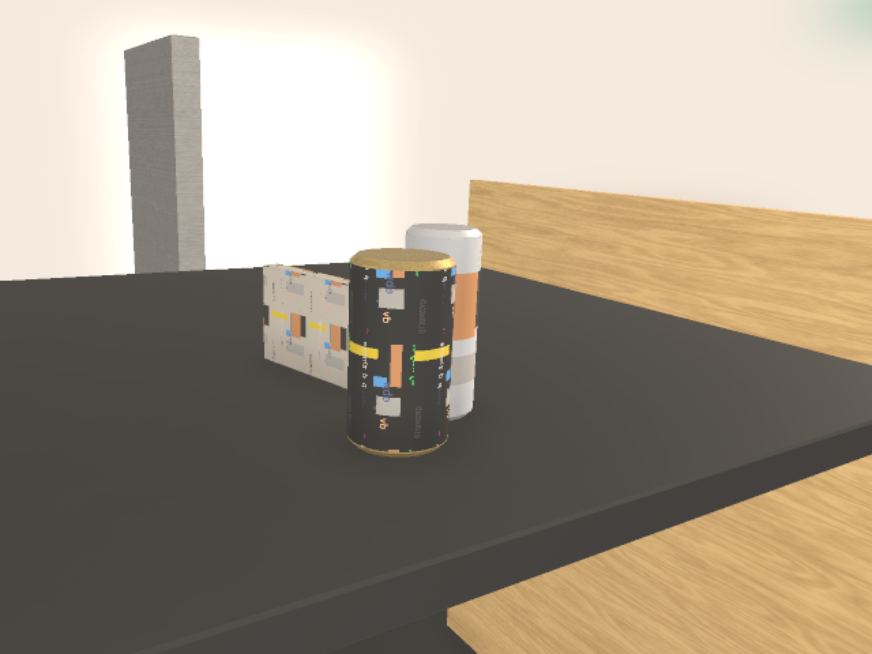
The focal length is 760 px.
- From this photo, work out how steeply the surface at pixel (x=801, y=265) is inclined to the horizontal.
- about 90°
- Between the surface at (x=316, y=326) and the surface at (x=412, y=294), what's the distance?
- about 0.186 m
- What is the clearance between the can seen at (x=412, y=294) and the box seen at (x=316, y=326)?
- about 0.076 m
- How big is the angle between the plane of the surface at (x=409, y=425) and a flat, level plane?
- about 90°
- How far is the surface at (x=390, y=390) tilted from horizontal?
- about 90°
